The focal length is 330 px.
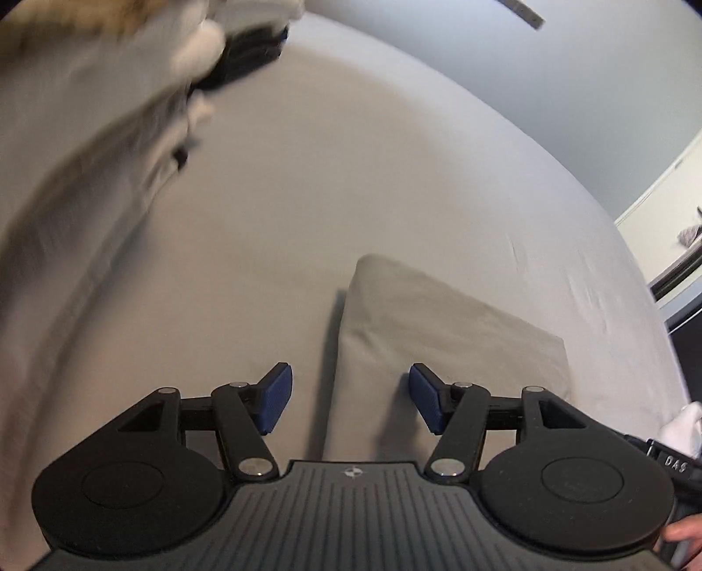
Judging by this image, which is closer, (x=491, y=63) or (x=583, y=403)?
(x=583, y=403)

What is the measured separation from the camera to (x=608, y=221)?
102.9 cm

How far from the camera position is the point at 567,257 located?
1.501ft

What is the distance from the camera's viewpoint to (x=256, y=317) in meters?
0.176

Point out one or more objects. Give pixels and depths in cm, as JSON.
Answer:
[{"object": "folded grey garment", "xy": [443, 334], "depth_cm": 19.4}, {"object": "bed sheet", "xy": [329, 185], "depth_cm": 27.0}]

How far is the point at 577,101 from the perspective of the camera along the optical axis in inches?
52.98

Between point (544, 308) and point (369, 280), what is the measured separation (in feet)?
0.801

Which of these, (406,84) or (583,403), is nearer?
(583,403)

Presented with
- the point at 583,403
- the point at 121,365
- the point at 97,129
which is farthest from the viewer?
the point at 583,403

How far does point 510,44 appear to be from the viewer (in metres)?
1.233

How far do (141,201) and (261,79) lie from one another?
0.298 metres

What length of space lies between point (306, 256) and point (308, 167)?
10.5 cm

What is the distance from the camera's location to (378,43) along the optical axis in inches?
33.40

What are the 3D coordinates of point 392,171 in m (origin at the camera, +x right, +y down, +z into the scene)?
(0.043, -0.133, 0.333)

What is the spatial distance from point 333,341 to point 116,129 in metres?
0.157

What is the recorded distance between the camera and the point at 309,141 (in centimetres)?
29.8

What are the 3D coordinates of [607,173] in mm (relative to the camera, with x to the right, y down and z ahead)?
(1734, -825, 1613)

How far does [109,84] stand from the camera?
0.236 feet
